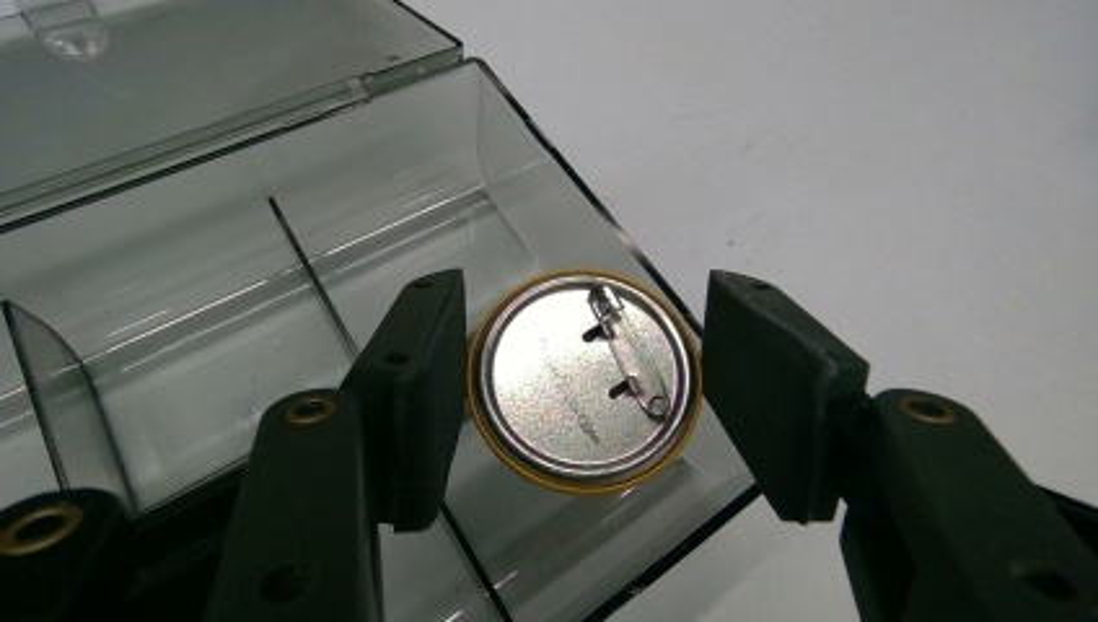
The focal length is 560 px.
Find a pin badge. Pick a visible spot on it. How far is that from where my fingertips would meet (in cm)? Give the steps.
Where the fingertips would meet: pixel (599, 321), depth ~ 11.2 cm
Pin badge: pixel (586, 382), depth ~ 10.4 cm
Forward = object depth - fingertip depth = 10.4 - 11.2 = -0.8 cm
Right of the fingertips ~ -0.3 cm
Down from the fingertips ~ 1.1 cm
Total distance = sqrt(forward**2 + right**2 + down**2) = sqrt((-0.8)**2 + (-0.3)**2 + 1.1**2) = 1.4 cm
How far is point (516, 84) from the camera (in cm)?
20.2
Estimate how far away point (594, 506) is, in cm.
13.9
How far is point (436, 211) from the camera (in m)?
0.173
